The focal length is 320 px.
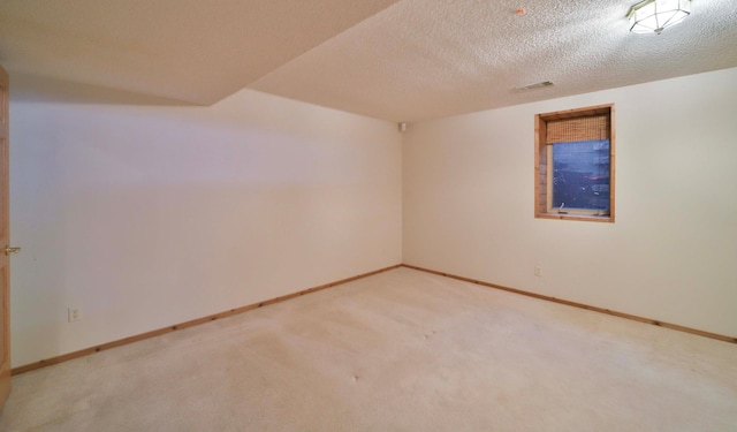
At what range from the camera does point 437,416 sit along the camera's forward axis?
1.85m

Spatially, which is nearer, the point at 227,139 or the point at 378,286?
the point at 227,139

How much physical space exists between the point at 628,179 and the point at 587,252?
0.85m

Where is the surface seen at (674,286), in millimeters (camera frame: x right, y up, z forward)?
(2884, -663, 3021)

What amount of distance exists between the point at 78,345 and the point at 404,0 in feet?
11.2

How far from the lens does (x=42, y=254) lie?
2375 mm

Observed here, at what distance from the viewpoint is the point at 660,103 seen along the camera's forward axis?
9.97ft

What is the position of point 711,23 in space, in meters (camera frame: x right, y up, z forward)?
(2.15, 1.20, 2.01)

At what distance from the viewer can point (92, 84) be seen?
2500 mm

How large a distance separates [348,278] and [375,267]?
1.90ft

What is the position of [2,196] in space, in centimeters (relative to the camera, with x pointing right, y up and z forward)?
(-217, 12, 190)

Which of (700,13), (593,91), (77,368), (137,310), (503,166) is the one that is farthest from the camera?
(503,166)

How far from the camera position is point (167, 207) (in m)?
2.91

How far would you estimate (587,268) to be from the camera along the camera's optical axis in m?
3.50

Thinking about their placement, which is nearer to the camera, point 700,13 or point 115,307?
point 700,13

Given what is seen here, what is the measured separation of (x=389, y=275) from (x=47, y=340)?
3.65 metres

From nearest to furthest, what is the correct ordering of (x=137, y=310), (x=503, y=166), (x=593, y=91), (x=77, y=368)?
1. (x=77, y=368)
2. (x=137, y=310)
3. (x=593, y=91)
4. (x=503, y=166)

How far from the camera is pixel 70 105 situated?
2.45 m

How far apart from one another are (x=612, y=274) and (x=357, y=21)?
11.6ft

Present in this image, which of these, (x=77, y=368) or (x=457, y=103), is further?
(x=457, y=103)

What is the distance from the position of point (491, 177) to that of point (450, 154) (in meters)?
0.70

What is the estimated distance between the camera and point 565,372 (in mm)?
2285

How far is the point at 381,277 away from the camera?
4773 millimetres
